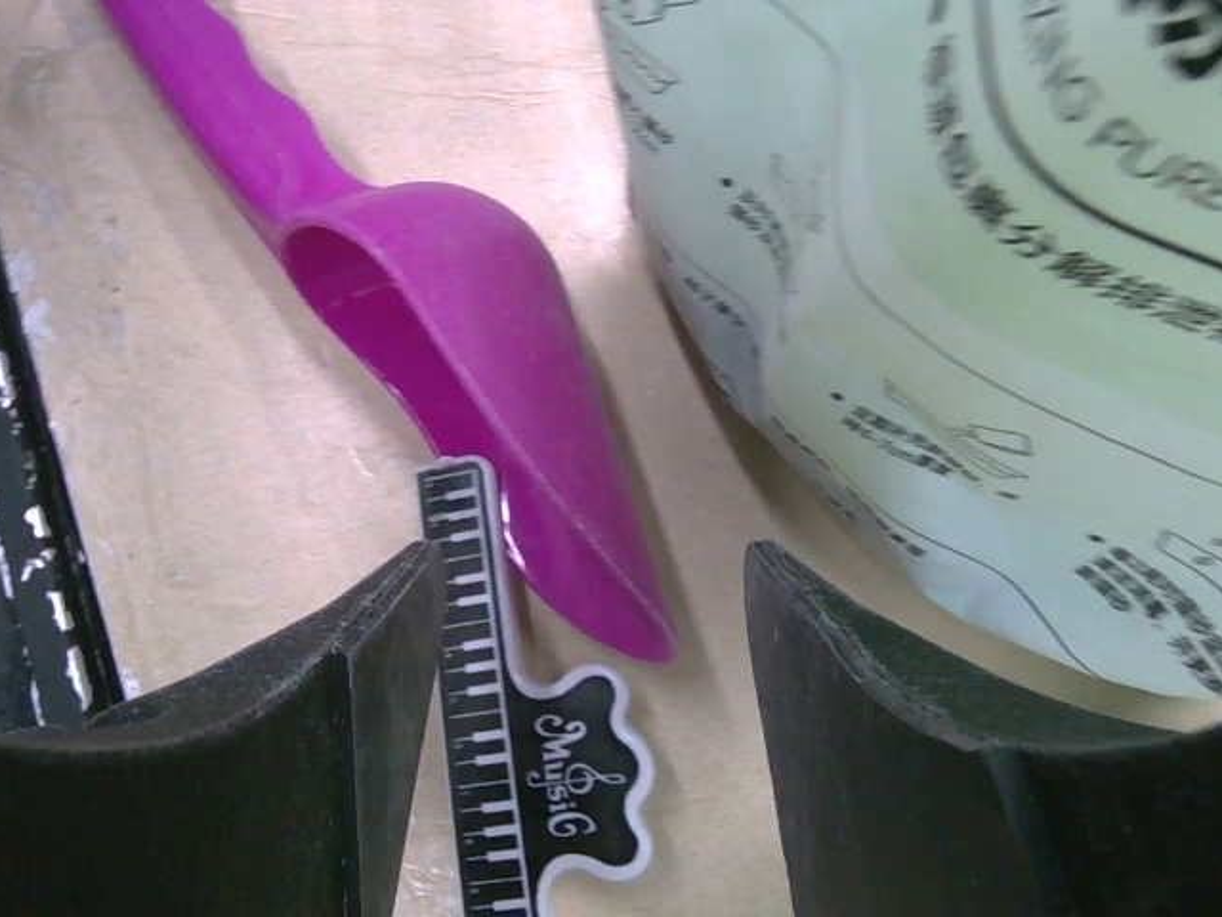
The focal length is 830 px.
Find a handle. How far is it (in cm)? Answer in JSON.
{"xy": [251, 128], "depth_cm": 18.5}
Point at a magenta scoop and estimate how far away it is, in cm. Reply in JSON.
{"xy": [421, 266], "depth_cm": 15.7}
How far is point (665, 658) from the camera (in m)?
0.166
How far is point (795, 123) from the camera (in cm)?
11.8
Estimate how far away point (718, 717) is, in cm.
20.4
